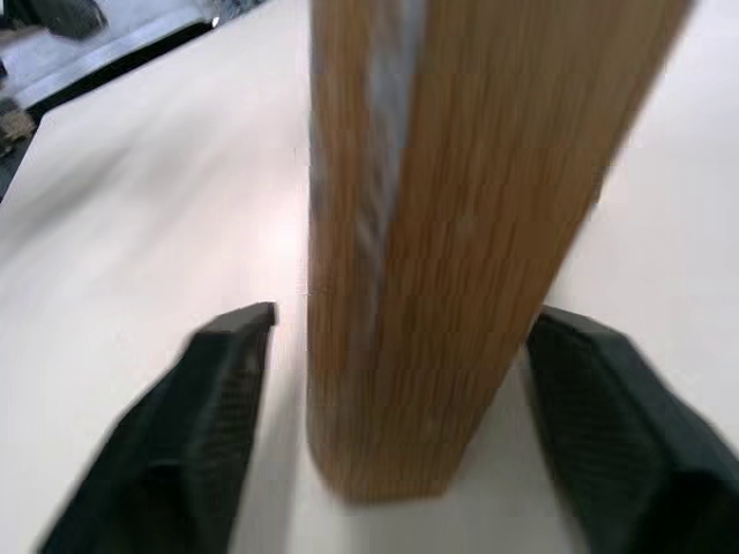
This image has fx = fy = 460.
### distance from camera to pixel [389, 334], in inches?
2.5 in

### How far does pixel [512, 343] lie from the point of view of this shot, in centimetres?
6.7 cm

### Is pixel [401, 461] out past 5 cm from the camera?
yes

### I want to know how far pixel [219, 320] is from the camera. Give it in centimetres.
8.4 cm

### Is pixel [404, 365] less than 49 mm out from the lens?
no

